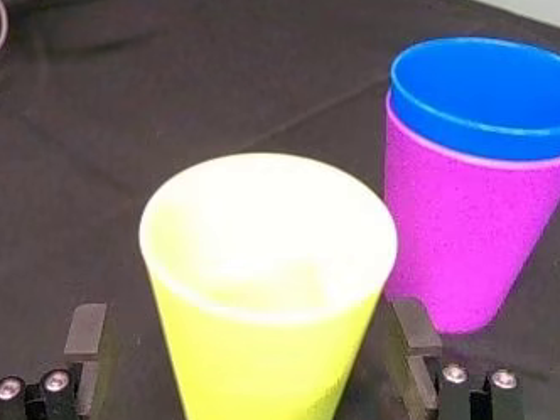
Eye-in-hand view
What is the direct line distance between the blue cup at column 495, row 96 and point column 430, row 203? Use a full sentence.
Measured in 3D, the distance from the blue cup at column 495, row 96 to point column 430, row 203 is 56 mm.
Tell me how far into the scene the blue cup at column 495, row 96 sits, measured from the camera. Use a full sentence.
From the look of it, the blue cup at column 495, row 96 is 244 mm from the camera.
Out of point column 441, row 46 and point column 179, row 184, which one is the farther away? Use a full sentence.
Ranking point column 441, row 46 and point column 179, row 184 by depth, the farther comes out as point column 441, row 46.
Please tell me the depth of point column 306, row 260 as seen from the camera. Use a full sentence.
From the look of it, point column 306, row 260 is 197 mm from the camera.
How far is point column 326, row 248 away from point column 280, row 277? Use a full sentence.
The segment joining point column 326, row 248 and point column 280, row 277 has a length of 18 mm.
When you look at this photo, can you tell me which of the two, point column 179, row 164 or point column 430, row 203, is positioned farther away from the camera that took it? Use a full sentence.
From the camera's viewpoint, the farther of point column 179, row 164 and point column 430, row 203 is point column 179, row 164.
